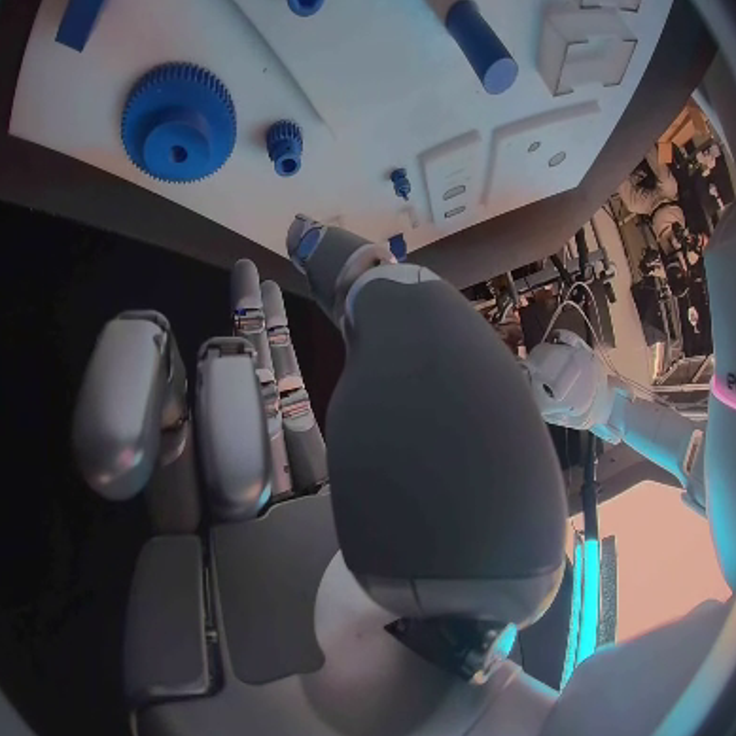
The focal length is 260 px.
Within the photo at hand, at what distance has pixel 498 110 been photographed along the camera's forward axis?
0.455ft

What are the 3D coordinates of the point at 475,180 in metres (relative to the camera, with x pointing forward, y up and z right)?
(0.210, 0.142, 0.108)

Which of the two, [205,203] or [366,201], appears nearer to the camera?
[205,203]

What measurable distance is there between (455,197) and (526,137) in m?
0.087

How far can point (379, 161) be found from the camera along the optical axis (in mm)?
171

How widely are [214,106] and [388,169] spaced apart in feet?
0.456

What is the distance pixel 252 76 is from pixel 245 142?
3.9cm

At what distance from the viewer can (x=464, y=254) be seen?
41.2cm

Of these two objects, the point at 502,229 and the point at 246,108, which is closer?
the point at 246,108

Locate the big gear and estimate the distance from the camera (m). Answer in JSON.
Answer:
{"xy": [176, 120], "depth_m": 0.070}

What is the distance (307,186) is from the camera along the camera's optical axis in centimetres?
17.2

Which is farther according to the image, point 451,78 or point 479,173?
point 479,173

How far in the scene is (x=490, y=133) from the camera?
0.161 meters

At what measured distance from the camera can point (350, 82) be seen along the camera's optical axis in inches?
3.76

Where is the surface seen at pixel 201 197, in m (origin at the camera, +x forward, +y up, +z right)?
(0.138, 0.096, -0.117)

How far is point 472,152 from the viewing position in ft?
0.559

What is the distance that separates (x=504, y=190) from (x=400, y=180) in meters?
0.137

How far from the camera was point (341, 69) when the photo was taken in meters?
0.087
